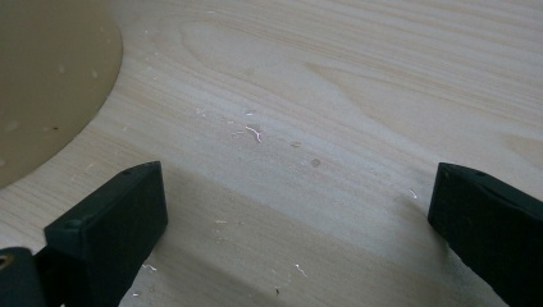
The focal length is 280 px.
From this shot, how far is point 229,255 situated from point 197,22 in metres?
0.119

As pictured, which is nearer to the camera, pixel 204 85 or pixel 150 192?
pixel 150 192

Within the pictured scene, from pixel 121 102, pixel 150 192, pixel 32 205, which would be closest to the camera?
pixel 150 192

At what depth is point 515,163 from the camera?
106 millimetres

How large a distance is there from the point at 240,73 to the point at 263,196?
6.0 centimetres

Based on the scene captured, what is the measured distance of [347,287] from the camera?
0.087 m

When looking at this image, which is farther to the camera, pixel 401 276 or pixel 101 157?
pixel 101 157

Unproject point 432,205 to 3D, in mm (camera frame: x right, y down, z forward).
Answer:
(53, 17, 91)

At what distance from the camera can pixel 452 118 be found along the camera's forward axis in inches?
4.57

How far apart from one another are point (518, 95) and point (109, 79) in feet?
0.591

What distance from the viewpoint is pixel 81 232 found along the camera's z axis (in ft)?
0.166

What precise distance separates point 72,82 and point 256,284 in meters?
0.099

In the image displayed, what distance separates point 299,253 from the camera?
0.092 m

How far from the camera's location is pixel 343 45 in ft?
0.449

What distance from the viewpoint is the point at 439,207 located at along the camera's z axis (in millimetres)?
80

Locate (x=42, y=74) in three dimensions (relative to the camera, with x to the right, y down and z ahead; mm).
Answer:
(-76, -26, 92)

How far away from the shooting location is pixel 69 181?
0.344 feet
